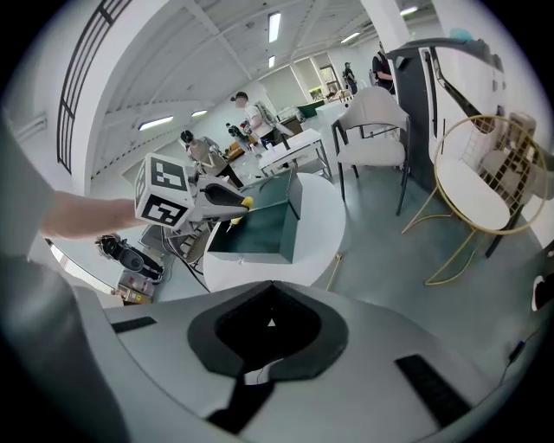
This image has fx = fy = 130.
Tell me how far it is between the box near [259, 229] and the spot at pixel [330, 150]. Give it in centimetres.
around 251 centimetres
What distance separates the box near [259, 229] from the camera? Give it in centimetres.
around 30 centimetres
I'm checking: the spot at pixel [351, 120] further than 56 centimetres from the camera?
yes
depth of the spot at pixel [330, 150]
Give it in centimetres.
around 216 centimetres
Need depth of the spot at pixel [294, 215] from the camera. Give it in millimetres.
around 328 millimetres
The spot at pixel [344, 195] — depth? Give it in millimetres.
around 1092 millimetres
